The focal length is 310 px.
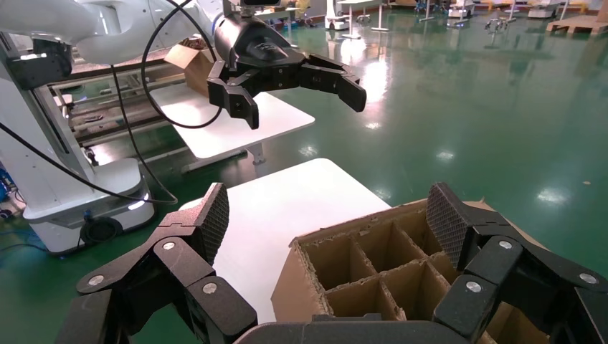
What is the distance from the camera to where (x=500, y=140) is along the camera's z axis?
7.691 ft

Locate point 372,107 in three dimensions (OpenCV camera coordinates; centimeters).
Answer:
(64.1, -66.3, 303.0)

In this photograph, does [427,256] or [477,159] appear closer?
[427,256]

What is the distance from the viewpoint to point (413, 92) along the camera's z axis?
127.73 inches

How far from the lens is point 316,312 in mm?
385

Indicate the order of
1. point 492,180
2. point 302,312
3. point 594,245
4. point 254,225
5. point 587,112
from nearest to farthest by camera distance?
point 302,312 < point 254,225 < point 594,245 < point 492,180 < point 587,112

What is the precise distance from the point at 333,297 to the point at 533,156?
2336mm

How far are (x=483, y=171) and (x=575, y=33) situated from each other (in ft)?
15.30

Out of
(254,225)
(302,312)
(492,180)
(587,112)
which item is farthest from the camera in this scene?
(587,112)

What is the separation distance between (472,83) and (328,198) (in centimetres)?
310.3

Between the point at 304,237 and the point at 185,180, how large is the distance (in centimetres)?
193.6

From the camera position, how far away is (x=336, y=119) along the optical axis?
2.85m

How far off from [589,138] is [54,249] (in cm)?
356.2

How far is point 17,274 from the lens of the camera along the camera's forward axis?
1.59 metres

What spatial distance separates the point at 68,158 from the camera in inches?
52.98

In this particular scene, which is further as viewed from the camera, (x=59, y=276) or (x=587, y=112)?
(x=587, y=112)

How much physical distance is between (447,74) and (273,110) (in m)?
2.77

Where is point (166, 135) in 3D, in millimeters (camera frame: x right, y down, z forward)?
(-1247, -355, 2785)

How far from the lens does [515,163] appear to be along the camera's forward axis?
6.853 feet

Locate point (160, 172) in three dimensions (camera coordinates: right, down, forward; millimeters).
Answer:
(-1081, -23, 2319)

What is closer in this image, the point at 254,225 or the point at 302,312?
the point at 302,312

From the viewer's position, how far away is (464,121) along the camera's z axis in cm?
264.6

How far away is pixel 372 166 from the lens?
2.20 metres
